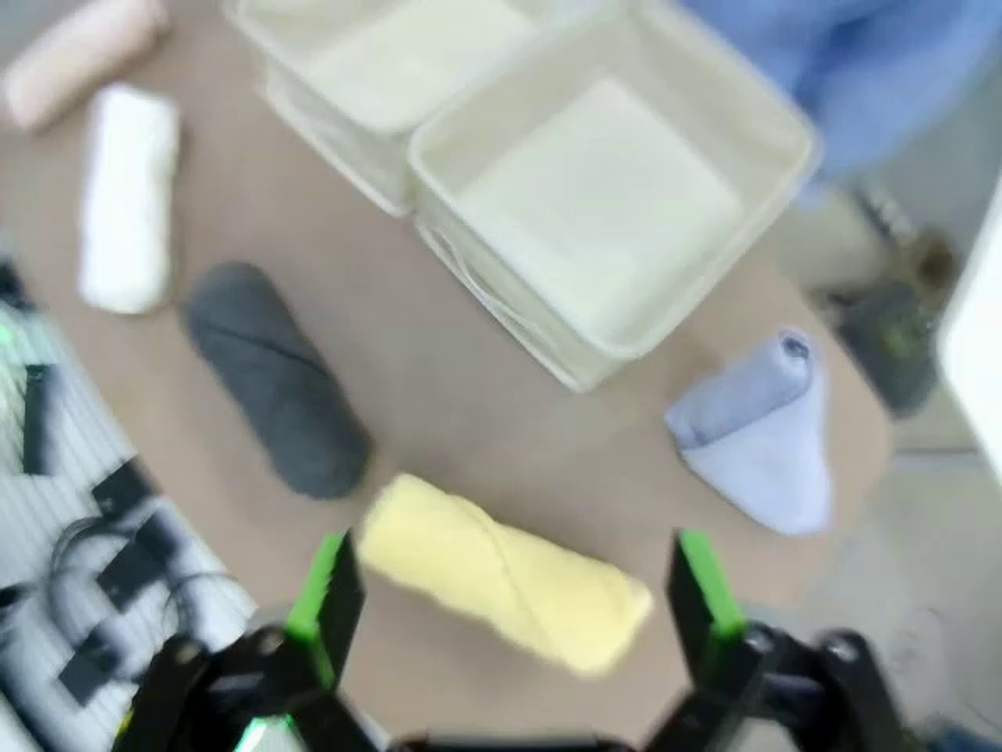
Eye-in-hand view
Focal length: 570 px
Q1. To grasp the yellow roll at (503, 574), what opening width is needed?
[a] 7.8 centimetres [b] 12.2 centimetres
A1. a

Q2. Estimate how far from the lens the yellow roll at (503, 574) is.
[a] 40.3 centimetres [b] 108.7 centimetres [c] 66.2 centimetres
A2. a

